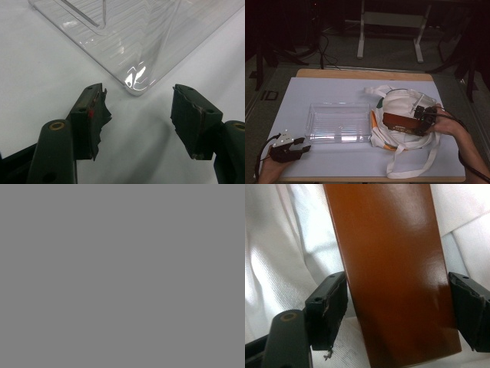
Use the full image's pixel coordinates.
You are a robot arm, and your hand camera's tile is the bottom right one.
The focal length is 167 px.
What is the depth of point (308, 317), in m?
0.069
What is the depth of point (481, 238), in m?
0.139
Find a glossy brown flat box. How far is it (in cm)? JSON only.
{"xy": [389, 261], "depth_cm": 8.5}
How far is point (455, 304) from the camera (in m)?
0.087
